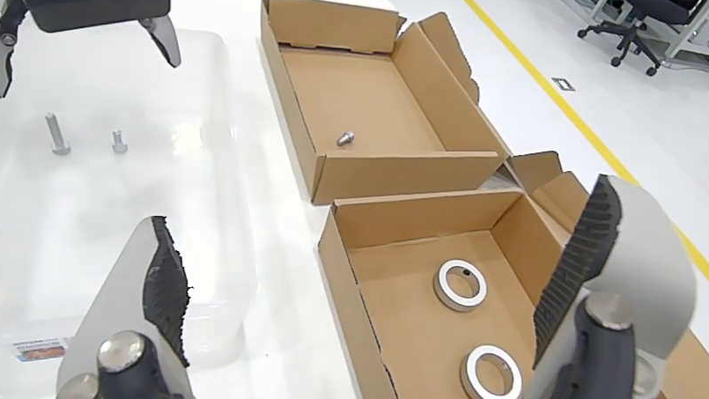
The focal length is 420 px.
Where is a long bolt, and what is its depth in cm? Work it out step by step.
Pixel: (61, 149)
Opposite edges: (53, 112), (62, 155)
Size in pixels = sqrt((62 - 53)^2 + (155 - 112)^2) = 44 px
Real size ≈ 3.9 cm
Distance from the camera = focal length * real size / size in pixels = 420 * 3.9 / 44 = 37.2 cm
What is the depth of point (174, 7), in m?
0.602
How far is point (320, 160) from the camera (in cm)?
39.4
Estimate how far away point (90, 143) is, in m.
0.403
